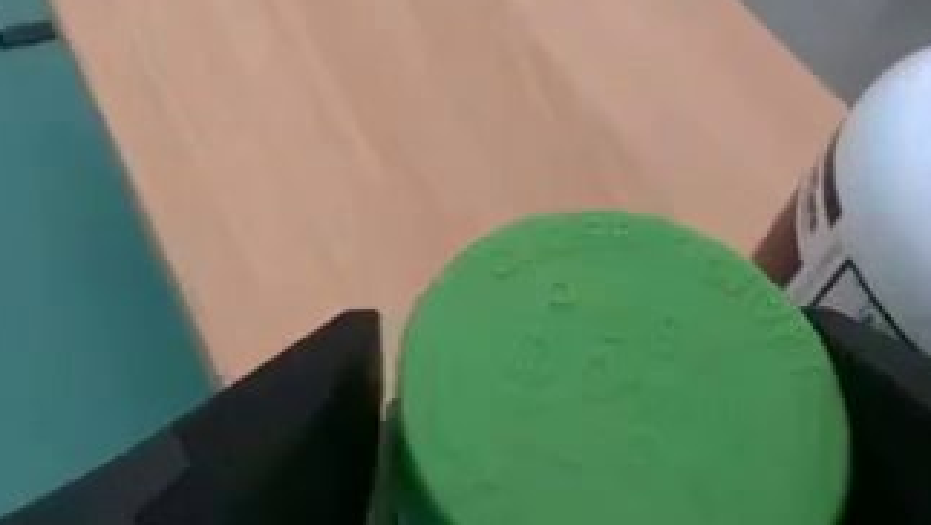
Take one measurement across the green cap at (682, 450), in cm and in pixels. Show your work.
True size ≈ 3.9 cm
Edges: (400, 444), (847, 455)
Size in pixels = √((847 − 400)² + (455 − 444)²) = 447 px
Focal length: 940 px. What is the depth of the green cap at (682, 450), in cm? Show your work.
Distance from the camera = focal length × true size ÷ size in pixels = 940 × 3.9 ÷ 447 = 8.2 cm
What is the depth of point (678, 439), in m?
0.081
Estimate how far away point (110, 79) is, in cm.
22.9
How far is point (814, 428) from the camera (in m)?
0.083
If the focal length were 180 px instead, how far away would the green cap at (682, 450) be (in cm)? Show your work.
Distance from the camera = focal length × true size ÷ size in pixels = 180 × 3.9 ÷ 447 = 1.6 cm
